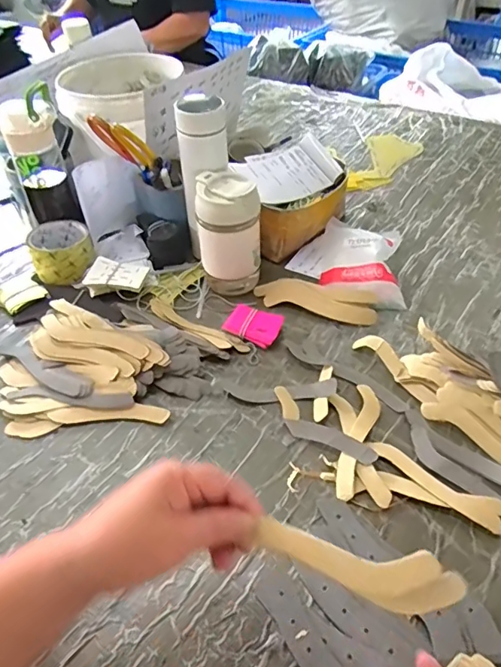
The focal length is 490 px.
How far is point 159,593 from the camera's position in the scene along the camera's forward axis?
0.414m

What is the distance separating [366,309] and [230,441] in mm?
268

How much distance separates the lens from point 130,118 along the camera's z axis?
0.738 m

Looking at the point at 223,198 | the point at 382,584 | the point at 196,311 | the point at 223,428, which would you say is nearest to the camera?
the point at 382,584

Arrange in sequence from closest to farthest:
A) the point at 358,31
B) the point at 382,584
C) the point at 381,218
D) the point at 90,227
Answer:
the point at 382,584 < the point at 90,227 < the point at 381,218 < the point at 358,31

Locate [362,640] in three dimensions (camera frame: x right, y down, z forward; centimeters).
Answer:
(8.8, 24.0, 38.0)

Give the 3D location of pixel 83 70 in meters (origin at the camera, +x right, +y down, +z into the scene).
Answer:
(-0.287, -0.454, 0.838)

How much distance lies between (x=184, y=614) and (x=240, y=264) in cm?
41.9

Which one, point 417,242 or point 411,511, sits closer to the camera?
point 411,511

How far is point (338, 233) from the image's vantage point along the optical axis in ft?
2.427

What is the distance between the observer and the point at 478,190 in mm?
873

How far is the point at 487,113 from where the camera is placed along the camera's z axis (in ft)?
4.412

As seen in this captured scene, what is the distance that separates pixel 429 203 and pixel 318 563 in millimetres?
720

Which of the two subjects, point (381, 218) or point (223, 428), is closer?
point (223, 428)

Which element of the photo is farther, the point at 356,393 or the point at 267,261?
the point at 267,261

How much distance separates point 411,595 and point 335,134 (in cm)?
96.6

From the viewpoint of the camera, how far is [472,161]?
940 mm

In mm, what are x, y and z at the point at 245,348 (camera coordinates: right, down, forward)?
(-6, 18, 614)

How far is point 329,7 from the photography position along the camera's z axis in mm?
2376

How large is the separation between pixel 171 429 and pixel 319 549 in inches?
10.49

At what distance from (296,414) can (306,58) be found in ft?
4.786

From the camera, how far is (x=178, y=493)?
319mm

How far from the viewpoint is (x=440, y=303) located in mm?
665
